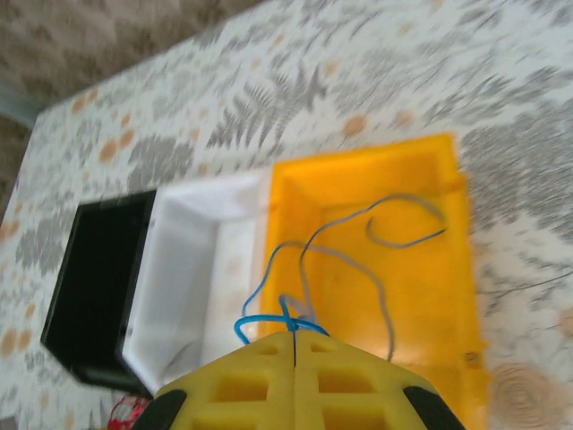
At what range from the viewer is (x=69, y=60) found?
0.62 metres

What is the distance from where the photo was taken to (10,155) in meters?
0.71

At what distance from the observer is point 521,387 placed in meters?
0.21

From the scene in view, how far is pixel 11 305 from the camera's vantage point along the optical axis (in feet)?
1.70

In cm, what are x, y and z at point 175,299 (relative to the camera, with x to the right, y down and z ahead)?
(-9.9, 7.5, 30.6)

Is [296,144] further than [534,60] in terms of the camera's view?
Yes

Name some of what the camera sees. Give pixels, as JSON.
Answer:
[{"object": "blue strand", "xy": [255, 318]}]

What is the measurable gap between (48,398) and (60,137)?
432 millimetres

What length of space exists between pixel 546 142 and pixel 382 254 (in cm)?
13.9

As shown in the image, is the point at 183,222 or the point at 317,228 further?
the point at 183,222

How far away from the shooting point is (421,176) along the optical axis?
0.759ft

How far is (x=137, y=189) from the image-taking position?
458 mm

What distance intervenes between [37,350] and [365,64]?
53.2 cm

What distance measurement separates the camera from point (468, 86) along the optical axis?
285 mm

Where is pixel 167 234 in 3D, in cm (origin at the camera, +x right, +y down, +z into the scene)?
(-10.6, 1.7, 30.5)

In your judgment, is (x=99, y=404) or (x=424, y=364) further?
(x=99, y=404)

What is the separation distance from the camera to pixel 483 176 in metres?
0.26

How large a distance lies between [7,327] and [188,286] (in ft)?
1.24
